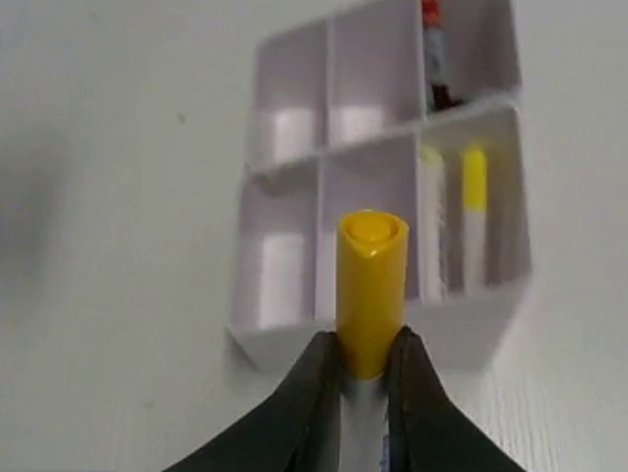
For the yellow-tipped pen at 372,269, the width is 1.3 centimeters.
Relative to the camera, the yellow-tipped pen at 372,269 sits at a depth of 13.3 centimeters.
